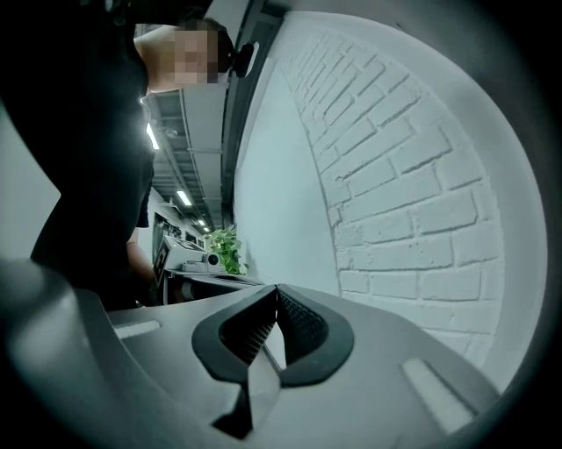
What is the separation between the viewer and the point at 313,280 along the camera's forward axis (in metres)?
0.469

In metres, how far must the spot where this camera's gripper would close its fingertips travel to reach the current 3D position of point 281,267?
0.655

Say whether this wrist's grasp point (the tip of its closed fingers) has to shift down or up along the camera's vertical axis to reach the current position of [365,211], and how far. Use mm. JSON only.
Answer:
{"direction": "up", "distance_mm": 77}

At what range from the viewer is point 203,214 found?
4.652m

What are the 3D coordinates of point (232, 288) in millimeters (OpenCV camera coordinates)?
(-47, 62, 112)

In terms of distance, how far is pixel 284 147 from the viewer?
24.12 inches

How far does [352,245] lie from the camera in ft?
1.049

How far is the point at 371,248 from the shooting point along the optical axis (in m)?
0.271

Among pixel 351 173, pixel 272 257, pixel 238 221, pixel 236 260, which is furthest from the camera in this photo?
pixel 238 221

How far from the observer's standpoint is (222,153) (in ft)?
6.290

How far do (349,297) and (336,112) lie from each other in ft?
1.773

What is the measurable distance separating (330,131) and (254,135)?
3.410ft

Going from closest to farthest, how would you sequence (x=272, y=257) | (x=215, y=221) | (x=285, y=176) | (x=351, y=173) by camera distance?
(x=351, y=173) < (x=285, y=176) < (x=272, y=257) < (x=215, y=221)

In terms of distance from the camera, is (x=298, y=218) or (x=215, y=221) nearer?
(x=298, y=218)

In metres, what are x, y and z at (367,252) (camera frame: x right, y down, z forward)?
(0.203, 0.072, 0.281)

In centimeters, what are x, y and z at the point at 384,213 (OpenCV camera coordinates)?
(21.6, -1.8, 24.2)

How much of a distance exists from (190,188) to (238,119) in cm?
244.6

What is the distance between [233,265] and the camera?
133.0 centimetres

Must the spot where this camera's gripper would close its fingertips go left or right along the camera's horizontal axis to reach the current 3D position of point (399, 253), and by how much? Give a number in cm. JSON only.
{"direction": "right", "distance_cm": 24.2}

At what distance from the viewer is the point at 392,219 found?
0.738 ft

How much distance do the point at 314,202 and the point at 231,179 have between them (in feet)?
8.909

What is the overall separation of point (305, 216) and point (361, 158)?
0.931 feet

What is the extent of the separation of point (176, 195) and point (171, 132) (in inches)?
94.01

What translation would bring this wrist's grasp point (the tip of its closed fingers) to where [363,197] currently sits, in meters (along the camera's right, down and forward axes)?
(0.200, -0.111, 0.177)

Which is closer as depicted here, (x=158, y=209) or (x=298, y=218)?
(x=298, y=218)

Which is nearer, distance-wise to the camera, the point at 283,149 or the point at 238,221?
the point at 283,149

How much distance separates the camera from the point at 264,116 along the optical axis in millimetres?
851
